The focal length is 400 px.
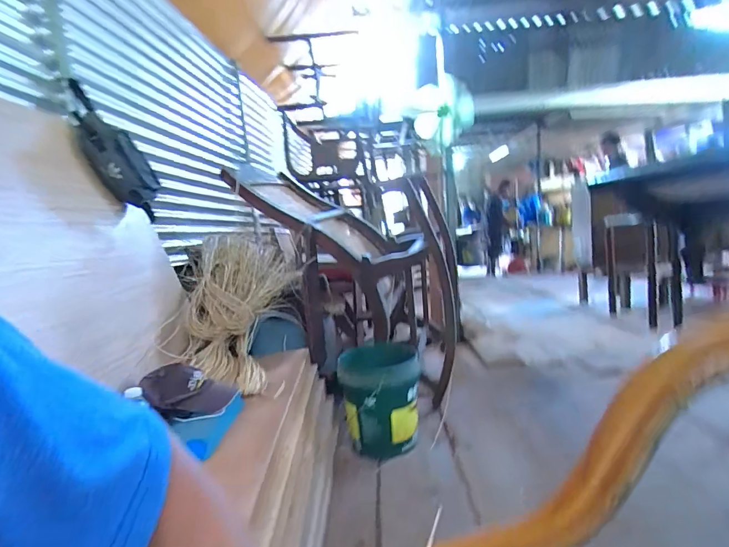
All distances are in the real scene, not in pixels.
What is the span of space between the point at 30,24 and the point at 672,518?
229.6cm

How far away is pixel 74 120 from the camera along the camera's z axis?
1.271 metres

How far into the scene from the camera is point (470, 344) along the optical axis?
2523 millimetres

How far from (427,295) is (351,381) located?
904 mm

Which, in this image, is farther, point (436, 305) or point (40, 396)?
point (436, 305)

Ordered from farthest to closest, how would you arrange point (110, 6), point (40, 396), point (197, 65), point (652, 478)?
point (197, 65), point (110, 6), point (652, 478), point (40, 396)

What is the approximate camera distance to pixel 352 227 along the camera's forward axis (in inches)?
86.87

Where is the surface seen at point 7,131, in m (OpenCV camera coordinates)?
(-0.965, -0.383, 1.069)

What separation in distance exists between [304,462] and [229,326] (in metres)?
0.534

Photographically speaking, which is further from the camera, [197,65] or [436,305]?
[197,65]

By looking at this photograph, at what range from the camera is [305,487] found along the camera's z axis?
42.42 inches

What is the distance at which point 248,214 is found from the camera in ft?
9.213

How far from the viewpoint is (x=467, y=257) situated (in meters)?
2.601

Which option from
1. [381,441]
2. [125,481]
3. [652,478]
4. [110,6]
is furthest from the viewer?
[110,6]

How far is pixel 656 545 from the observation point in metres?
0.889

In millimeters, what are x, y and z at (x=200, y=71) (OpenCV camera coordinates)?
(-1005, -1236, 2425)

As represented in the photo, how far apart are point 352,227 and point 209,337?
1.083 m

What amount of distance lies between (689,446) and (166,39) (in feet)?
9.245

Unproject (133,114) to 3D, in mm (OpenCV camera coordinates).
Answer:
(-1011, -696, 1732)

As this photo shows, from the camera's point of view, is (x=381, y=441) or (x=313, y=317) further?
(x=313, y=317)

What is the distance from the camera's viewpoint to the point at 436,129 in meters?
2.544

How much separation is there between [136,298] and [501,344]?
2.015 meters

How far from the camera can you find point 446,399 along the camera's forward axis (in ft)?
5.625
